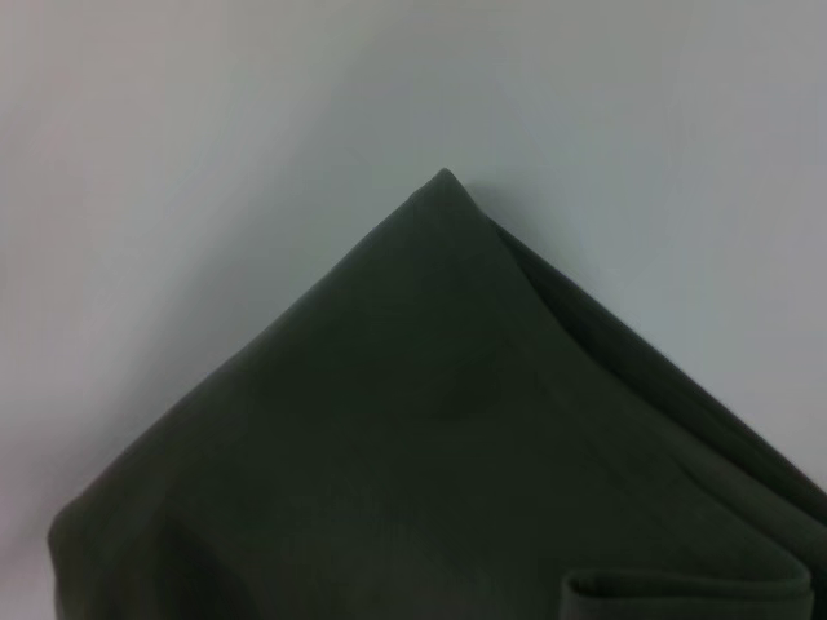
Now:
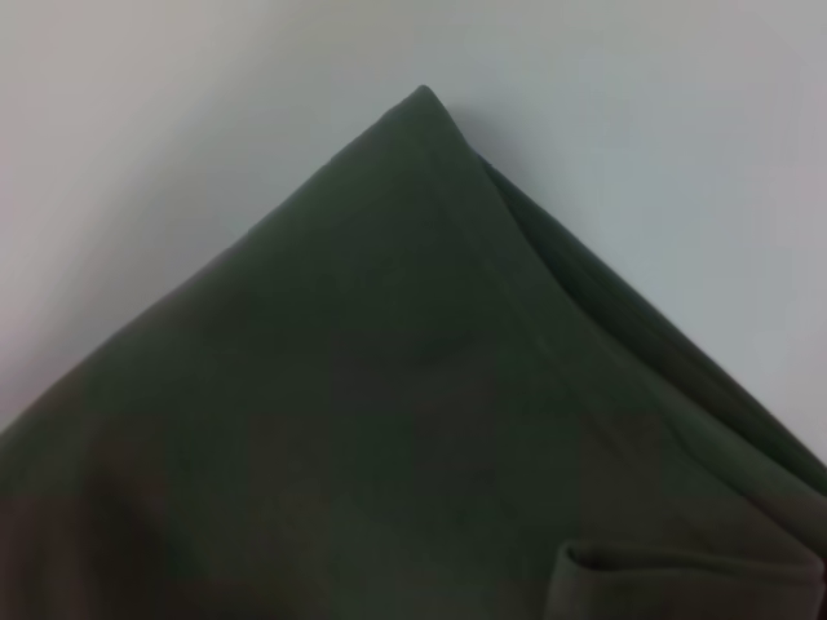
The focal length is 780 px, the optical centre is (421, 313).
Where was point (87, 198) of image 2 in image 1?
[155, 278]
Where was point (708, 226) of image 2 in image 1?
[707, 278]
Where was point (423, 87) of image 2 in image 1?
[444, 170]
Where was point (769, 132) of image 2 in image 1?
[758, 190]
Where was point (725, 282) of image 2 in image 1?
[725, 328]
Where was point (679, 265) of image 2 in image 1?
[682, 314]
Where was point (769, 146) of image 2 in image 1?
[759, 203]
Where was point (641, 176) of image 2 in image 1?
[643, 235]
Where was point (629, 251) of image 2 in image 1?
[636, 303]
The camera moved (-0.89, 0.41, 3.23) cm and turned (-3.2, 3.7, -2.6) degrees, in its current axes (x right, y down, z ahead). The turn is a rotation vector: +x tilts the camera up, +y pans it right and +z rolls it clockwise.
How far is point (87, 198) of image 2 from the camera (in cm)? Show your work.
Match in image 1: (155, 278)
Lens distortion: small
With the camera's turn undone = (155, 278) rotated by (3.2, -3.7, 2.6) degrees = (99, 219)
Disparity in y = 219 - 198 = 21 px
Pixels from centre = 219 - 313 = -94 px
Depth = (focal length × move down - pixels from centre × move ahead) / disparity = (780 × 0.41 - (-94) × 3.23) / 21 = (319.8 - (-303.62)) / 21 = 623.42 / 21 = 29.7 cm
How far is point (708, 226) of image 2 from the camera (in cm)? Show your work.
Match in image 1: (707, 278)
Lens distortion: small
With the camera's turn undone = (707, 278) rotated by (3.2, -3.7, 2.6) degrees = (654, 247)
Disparity in x = 654 - 708 = -54 px
Pixels from centre = 654 - 421 = 233 px
Depth = (focal length × move right - pixels from centre × move ahead) / disparity = (780 × (-0.89) - 233 × 3.23) / (-54) = (-694.2 - 752.59) / (-54) = -1446.79 / (-54) = 26.8 cm
